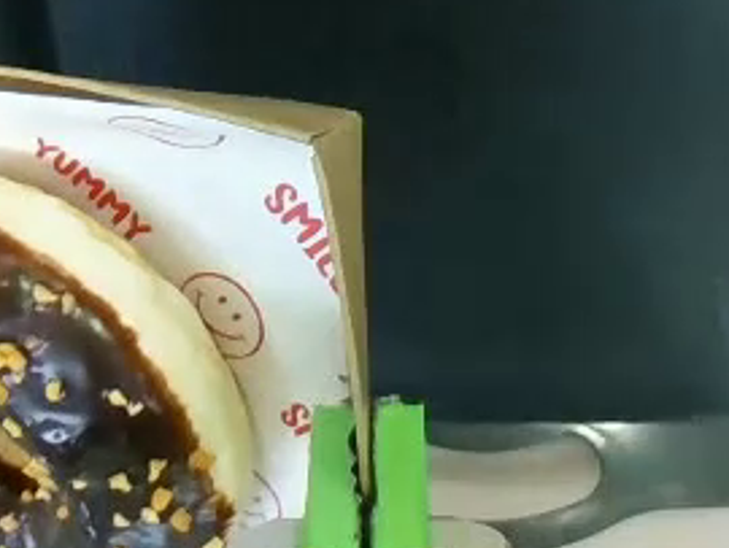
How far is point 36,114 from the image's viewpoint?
130 mm

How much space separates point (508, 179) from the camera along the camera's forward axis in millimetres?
289

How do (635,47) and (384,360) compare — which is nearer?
(635,47)

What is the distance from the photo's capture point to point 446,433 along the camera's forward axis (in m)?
0.339

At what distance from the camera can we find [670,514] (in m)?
0.351

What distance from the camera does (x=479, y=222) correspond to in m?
0.298

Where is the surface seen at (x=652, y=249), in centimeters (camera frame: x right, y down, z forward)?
(8.8, -0.7, 29.3)

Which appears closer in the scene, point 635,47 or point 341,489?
point 341,489

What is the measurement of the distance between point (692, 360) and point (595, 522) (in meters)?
0.064

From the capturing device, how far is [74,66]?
0.959ft

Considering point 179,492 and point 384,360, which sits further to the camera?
point 384,360

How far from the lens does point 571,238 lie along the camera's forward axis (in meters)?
0.296

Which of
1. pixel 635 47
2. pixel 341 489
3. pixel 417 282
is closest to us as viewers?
pixel 341 489

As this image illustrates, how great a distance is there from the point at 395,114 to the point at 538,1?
54 mm

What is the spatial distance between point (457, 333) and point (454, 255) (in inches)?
1.15

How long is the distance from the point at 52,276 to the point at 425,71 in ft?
0.559

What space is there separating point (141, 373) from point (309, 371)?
0.025 metres

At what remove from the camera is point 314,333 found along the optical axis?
0.137 meters

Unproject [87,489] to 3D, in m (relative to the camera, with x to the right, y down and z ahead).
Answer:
(-0.042, 0.033, 0.143)

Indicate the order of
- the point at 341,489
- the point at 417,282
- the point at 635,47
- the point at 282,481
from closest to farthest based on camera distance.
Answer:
the point at 341,489 → the point at 282,481 → the point at 635,47 → the point at 417,282

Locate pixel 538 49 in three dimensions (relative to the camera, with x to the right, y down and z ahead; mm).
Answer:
(49, -63, 268)

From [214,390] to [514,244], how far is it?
179mm

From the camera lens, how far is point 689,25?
0.257 m
